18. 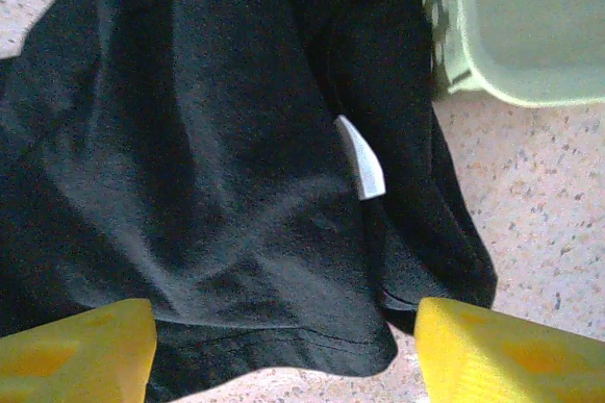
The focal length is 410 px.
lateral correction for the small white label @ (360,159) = Right.
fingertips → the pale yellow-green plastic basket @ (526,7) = 185 millimeters.
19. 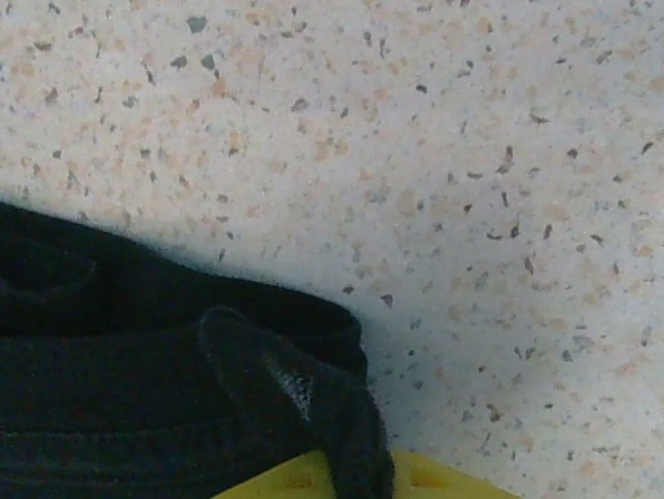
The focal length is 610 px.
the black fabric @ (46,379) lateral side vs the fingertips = Left.
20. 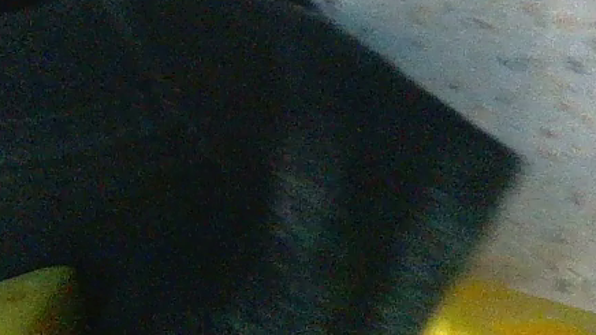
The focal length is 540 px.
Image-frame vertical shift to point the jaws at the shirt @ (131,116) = Up.
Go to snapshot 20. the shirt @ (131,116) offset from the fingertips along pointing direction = 13 millimeters.
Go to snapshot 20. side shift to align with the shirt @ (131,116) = Left by 18 millimeters.
